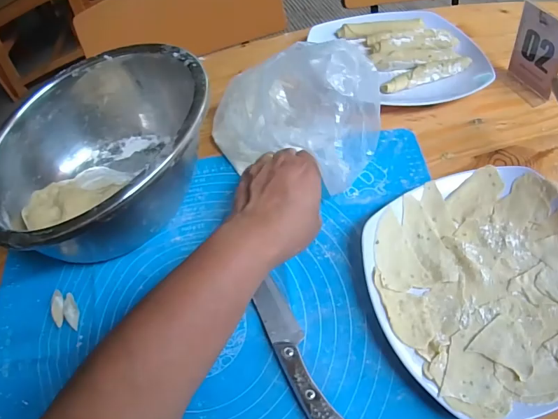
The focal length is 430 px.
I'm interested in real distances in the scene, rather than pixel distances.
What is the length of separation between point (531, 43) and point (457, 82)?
0.117 m

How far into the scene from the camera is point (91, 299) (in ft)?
1.307

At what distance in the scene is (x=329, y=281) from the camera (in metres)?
0.373

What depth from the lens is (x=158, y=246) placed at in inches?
16.52

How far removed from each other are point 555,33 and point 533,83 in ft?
0.289

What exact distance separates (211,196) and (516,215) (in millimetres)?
312

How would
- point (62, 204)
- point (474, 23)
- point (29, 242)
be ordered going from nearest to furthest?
point (29, 242), point (62, 204), point (474, 23)

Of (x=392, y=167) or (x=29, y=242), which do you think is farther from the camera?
(x=392, y=167)

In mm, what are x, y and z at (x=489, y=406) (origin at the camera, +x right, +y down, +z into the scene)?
(154, 144, 267)

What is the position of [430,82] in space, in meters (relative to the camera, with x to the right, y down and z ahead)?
(0.187, -0.167, 0.511)

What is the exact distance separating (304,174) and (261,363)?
6.30 inches

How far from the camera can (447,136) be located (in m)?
0.462

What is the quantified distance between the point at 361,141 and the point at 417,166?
0.217 feet

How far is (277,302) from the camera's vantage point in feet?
1.185

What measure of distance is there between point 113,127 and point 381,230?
374mm

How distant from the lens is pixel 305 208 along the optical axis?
0.356m

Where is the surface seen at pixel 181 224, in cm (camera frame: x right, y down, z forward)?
(-9.9, 1.3, 43.4)

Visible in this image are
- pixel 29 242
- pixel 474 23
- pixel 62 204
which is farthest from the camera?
pixel 474 23

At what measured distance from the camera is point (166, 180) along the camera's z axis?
0.383 m

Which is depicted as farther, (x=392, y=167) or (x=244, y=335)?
(x=392, y=167)

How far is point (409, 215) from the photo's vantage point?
38.3 cm

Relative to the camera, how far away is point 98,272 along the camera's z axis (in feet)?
1.365
